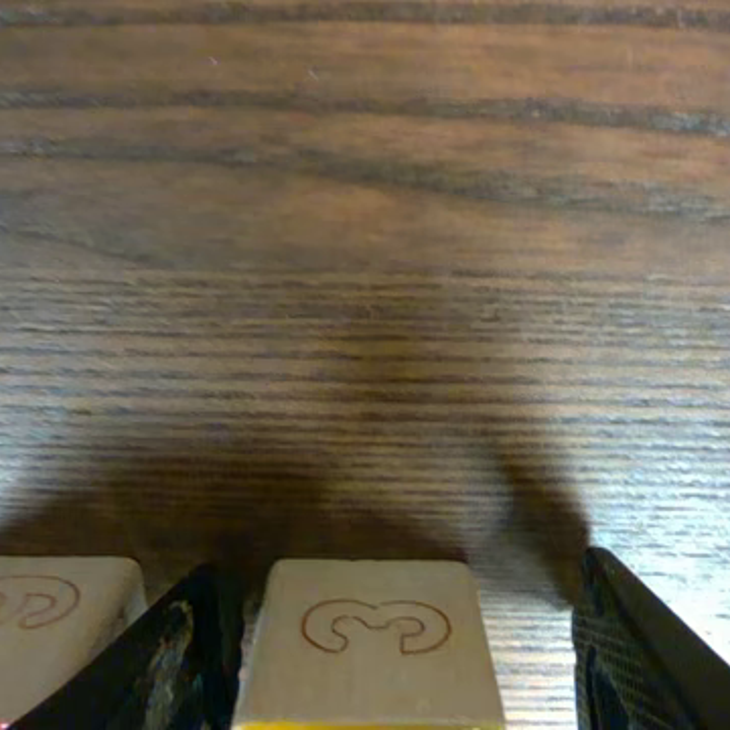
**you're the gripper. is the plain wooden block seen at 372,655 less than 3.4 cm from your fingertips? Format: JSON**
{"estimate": true}

